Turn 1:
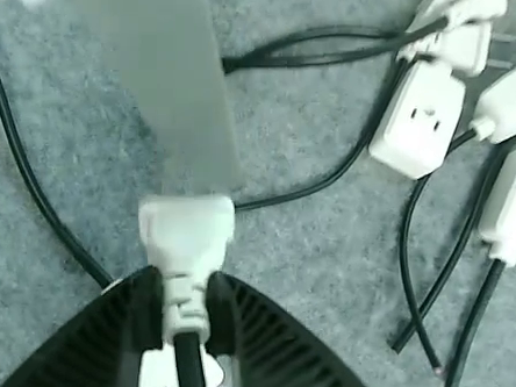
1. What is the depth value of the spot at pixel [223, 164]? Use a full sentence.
Seen from the camera, the spot at pixel [223, 164] lies at a depth of 12.9 cm.
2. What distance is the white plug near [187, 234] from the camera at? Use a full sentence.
In camera coordinates, the white plug near [187, 234] has a depth of 13.0 cm.
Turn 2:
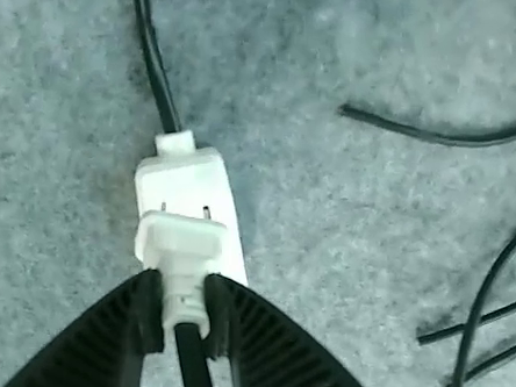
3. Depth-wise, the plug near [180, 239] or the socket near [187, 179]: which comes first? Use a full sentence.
Of the plug near [180, 239] and the socket near [187, 179], the one in front from the camera's view is the plug.
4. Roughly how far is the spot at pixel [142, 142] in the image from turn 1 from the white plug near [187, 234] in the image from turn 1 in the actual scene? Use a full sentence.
The vector from the spot at pixel [142, 142] in the image from turn 1 to the white plug near [187, 234] in the image from turn 1 has a length of 11.2 cm.
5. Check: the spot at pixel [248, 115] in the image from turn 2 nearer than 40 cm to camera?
Yes
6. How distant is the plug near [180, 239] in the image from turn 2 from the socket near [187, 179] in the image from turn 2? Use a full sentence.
The straight-line distance between the socket near [187, 179] in the image from turn 2 and the plug near [180, 239] in the image from turn 2 is 3.1 cm.
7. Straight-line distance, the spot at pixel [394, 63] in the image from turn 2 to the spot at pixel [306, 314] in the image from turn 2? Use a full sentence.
The distance of the spot at pixel [394, 63] in the image from turn 2 from the spot at pixel [306, 314] in the image from turn 2 is about 9.4 cm.
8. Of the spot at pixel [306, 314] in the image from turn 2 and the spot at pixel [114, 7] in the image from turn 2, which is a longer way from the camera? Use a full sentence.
Of the spot at pixel [306, 314] in the image from turn 2 and the spot at pixel [114, 7] in the image from turn 2, the one with the larger depth is the spot at pixel [306, 314] in the image from turn 2.
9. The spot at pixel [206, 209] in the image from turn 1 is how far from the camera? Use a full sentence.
The range from the camera to the spot at pixel [206, 209] in the image from turn 1 is 13.5 cm.
